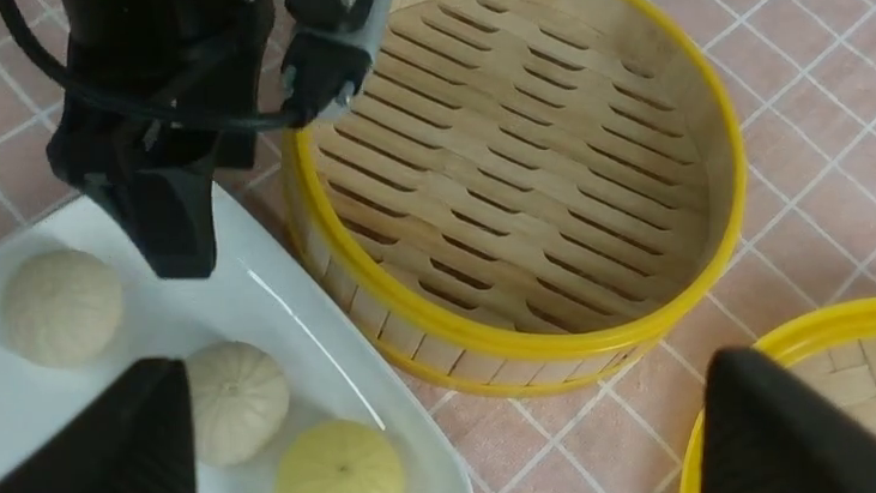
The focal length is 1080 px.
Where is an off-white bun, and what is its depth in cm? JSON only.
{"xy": [60, 305], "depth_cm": 47.4}
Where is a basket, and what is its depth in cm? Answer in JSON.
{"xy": [518, 188], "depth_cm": 55.5}
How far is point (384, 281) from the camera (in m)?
0.47
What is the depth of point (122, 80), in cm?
37.0
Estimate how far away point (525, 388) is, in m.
0.51
